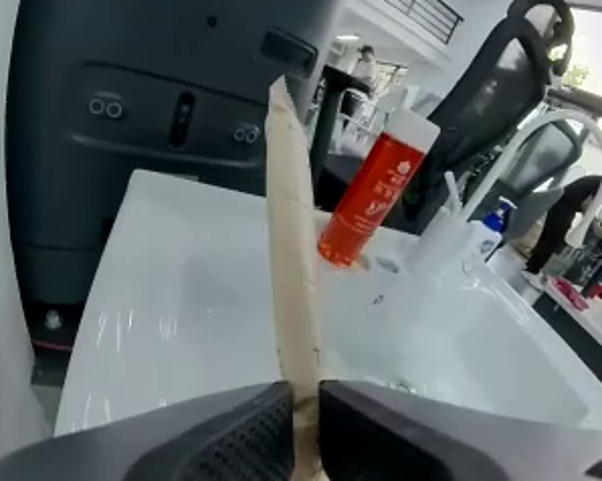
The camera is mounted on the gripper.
Measure how far the red tube at [368, 195] and point [184, 233] are from each other. (Unit: inches) Digits only.
Answer: 8.1
Which of the two, point [324, 223] or point [184, 233], is further from the camera?
Answer: point [324, 223]
Camera-to-red tube at [368, 195] range? (Unit: inches) Digits only.
Answer: 13.7
Estimate the distance between the camera and point [572, 81]. (Unit: inches) Digits only.
Answer: 131.5
Compare the depth of point [362, 290] and point [417, 188]. Which is farther?
Answer: point [417, 188]
